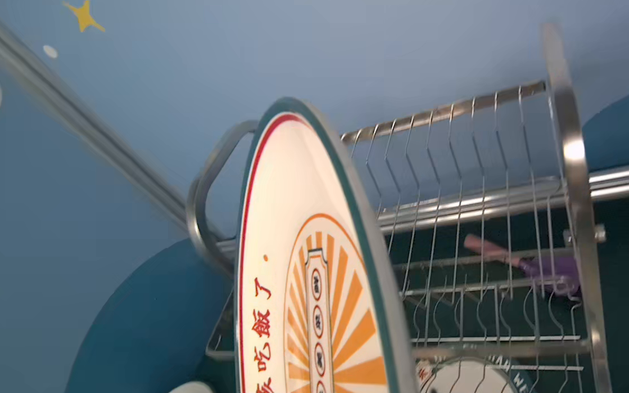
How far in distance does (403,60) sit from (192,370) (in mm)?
727

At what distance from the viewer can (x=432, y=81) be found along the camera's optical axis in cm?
52.8

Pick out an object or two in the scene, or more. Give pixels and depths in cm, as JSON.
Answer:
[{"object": "orange sunburst", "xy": [318, 342], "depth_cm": 16.4}]

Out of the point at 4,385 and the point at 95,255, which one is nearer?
the point at 4,385

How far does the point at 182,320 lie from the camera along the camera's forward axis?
886 millimetres

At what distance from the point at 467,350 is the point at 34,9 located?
2.593 feet

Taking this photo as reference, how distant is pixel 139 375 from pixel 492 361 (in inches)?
25.89

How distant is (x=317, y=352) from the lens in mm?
164

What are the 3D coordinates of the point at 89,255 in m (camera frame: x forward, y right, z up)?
(0.799, -0.387, -0.101)

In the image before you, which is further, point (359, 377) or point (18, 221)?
point (18, 221)

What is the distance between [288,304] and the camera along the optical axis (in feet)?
0.670

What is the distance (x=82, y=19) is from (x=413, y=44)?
0.489 meters

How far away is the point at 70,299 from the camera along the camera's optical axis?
76.3 cm

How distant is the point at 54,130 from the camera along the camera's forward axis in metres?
0.795

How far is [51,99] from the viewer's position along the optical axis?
2.551 ft

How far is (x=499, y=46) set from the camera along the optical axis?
1.517 feet

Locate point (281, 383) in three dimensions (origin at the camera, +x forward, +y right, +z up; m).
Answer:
(0.211, -0.015, -0.094)

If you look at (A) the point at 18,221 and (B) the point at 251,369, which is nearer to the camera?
(B) the point at 251,369
